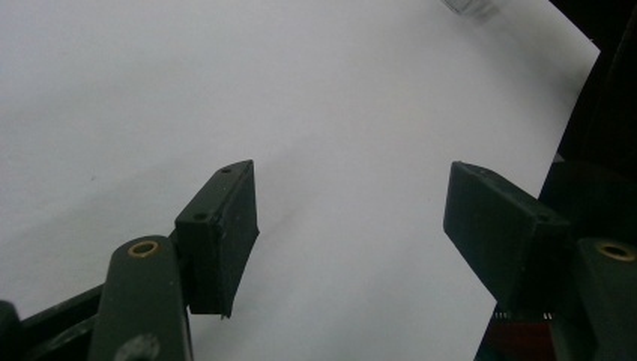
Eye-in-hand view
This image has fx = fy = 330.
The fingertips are 0.060 metres off the table.
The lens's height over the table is 0.149 metres.
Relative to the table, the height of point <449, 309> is 0.000 metres.
